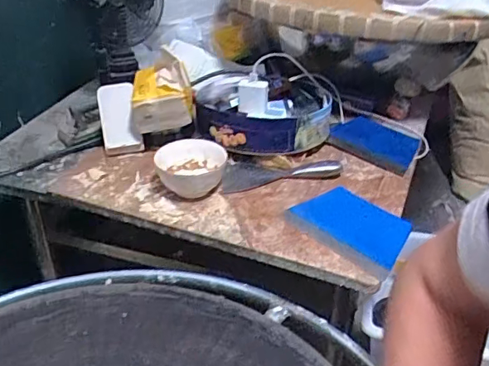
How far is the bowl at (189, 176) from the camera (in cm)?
86.0
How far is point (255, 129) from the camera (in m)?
0.961
